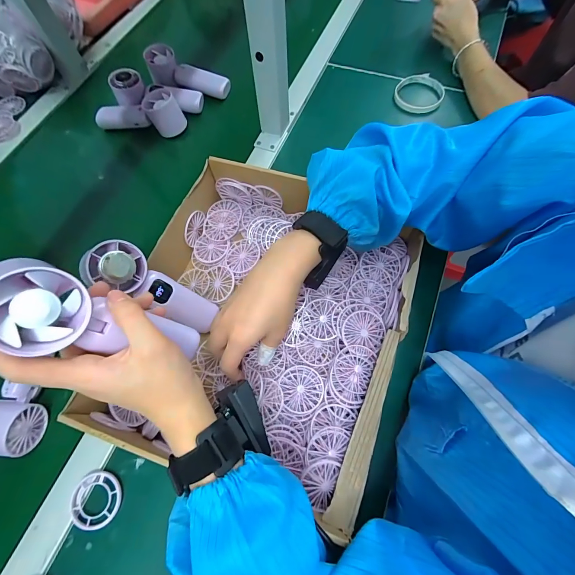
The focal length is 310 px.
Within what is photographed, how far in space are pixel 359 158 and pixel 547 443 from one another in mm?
263

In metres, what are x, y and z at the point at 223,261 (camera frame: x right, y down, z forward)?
(-0.089, -0.036, 0.428)

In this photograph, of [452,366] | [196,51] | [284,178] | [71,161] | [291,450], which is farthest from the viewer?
[196,51]

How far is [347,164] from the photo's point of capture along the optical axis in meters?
0.308

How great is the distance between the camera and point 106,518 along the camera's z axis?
328mm

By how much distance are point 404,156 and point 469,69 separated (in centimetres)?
38.6

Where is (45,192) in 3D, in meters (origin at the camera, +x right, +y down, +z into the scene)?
(-0.630, -0.247, 0.800)

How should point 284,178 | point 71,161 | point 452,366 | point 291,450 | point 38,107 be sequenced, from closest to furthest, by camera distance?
point 452,366, point 291,450, point 284,178, point 38,107, point 71,161

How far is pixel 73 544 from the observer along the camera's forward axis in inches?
12.79

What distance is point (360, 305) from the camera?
1.199ft

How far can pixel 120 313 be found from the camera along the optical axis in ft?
0.703

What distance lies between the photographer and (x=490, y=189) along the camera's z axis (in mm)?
265

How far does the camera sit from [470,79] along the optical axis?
0.536 m

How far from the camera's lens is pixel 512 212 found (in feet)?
0.801

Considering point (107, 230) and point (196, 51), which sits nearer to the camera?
point (107, 230)

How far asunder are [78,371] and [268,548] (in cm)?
16.7

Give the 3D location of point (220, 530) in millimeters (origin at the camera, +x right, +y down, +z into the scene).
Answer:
(-44, 162, 204)

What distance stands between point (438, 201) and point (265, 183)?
0.727 feet

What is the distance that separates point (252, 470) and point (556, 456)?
18.6 cm

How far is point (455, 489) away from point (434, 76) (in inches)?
25.77

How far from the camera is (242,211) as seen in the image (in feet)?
1.487

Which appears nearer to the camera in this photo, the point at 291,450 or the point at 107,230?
the point at 291,450

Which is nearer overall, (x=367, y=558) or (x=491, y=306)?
(x=367, y=558)
